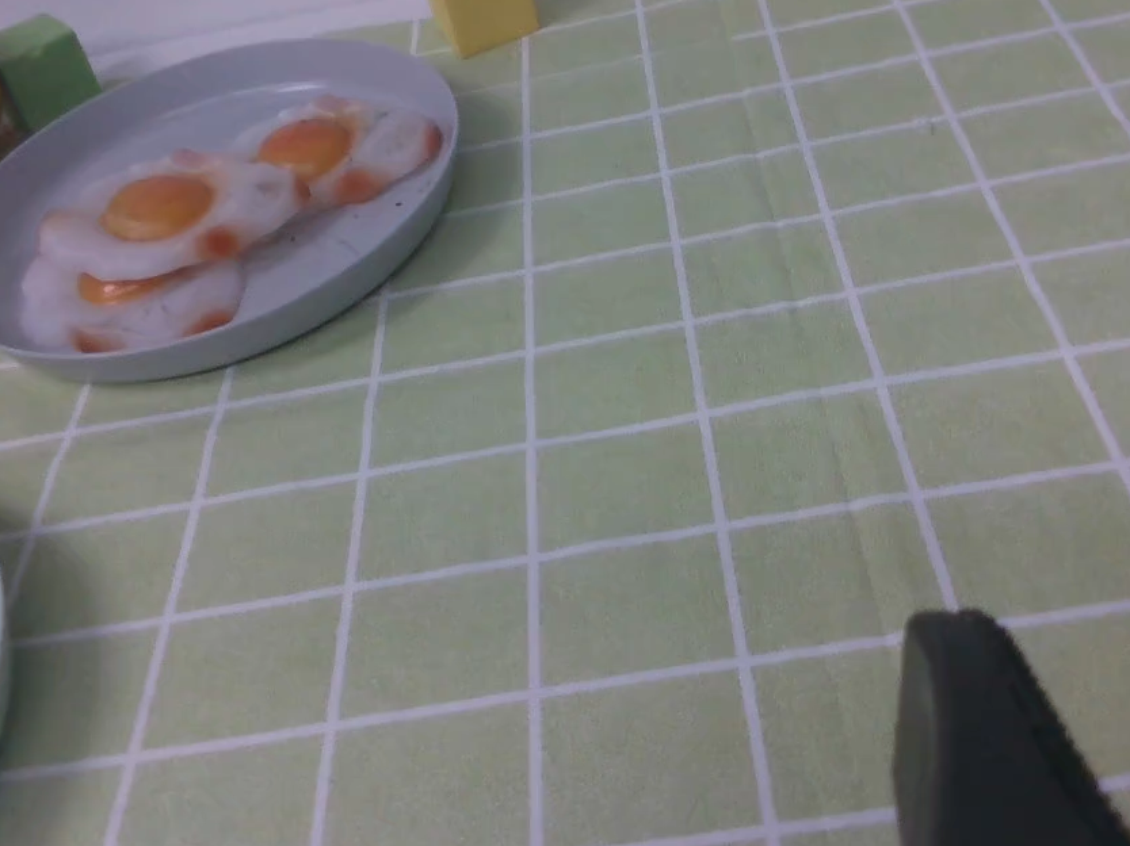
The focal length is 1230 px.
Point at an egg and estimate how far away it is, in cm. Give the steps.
Pixel: (168, 217)
Edge pixels: (38, 245), (302, 181)
Apparent size = sqrt((302 - 38)**2 + (245 - 181)**2) = 272 px
Real size ~ 8.9 cm
Distance from the camera = focal length * real size / apparent size = 1230 * 8.9 / 272 = 40.2 cm
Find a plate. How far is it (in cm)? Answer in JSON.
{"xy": [193, 104], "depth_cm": 50.3}
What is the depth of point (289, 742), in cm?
28.2
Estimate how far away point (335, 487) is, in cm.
33.9
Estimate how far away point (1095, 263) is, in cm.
34.2
